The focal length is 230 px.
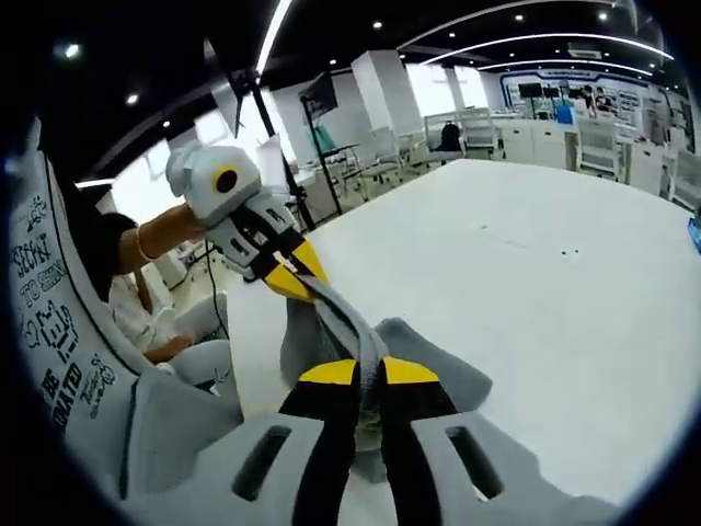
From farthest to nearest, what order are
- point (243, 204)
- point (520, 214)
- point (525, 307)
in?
point (520, 214), point (525, 307), point (243, 204)

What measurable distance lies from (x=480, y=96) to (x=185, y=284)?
801.1cm

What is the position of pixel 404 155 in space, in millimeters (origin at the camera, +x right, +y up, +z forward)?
(722, 1685, 3585)

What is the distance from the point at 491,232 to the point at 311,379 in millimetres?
496

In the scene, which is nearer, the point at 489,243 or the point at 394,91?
the point at 489,243

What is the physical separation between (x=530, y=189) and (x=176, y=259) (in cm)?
430.9

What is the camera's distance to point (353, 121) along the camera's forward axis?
174.91 inches

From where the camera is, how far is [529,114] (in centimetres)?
375.2

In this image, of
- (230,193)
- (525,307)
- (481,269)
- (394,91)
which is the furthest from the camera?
(394,91)

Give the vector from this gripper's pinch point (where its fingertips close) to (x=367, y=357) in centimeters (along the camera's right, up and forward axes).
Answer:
(-0.8, 0.0, -1.0)

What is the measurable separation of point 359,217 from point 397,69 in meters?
4.607

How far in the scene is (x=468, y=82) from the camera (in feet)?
14.704

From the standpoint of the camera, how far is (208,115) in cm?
320.6

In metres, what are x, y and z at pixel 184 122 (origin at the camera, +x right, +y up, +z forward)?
(-3.517, 2.651, 2.992)

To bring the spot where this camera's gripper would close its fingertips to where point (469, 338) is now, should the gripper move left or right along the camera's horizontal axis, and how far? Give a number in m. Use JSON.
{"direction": "right", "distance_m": 0.135}

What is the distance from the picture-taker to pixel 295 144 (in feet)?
13.976

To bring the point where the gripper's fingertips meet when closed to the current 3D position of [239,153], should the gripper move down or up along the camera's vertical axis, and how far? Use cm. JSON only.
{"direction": "up", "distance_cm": 14.9}

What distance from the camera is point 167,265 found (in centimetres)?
269.9

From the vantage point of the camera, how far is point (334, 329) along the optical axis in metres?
0.160

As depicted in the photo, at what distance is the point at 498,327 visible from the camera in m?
0.270

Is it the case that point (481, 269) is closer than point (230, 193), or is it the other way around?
point (230, 193)

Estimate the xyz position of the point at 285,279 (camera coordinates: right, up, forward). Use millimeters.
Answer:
(-69, -22, 202)

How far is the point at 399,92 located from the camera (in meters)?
3.719

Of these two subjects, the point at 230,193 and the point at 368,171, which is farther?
the point at 368,171

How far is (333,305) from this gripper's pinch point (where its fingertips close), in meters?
0.064

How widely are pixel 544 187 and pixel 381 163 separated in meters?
2.976

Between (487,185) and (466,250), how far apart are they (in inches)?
15.61
